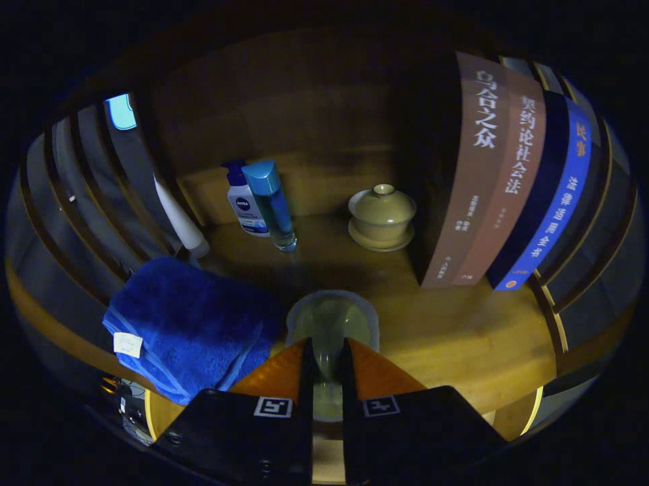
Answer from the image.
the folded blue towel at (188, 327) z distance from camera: 15.5 cm.
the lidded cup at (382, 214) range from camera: 23.3 cm.
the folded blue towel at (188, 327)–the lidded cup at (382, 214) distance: 23.3 cm.
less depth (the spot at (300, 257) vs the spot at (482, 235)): The spot at (482, 235).
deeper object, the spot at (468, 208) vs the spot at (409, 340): The spot at (409, 340).
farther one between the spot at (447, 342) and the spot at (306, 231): The spot at (306, 231).
